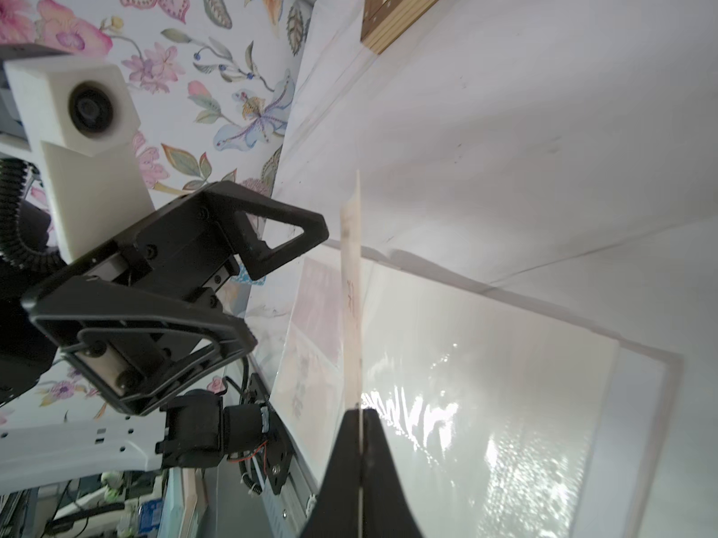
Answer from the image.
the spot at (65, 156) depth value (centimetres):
12
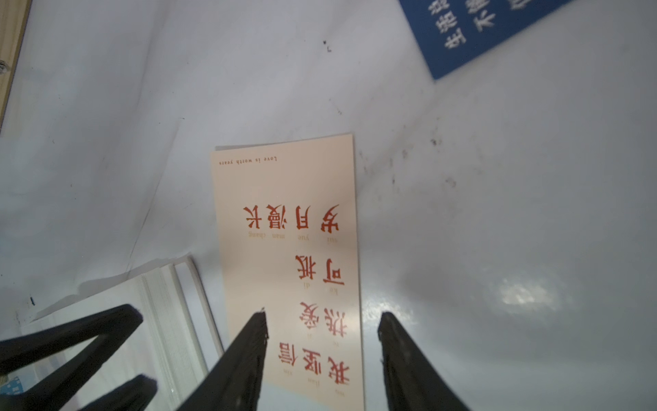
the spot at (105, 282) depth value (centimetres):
23
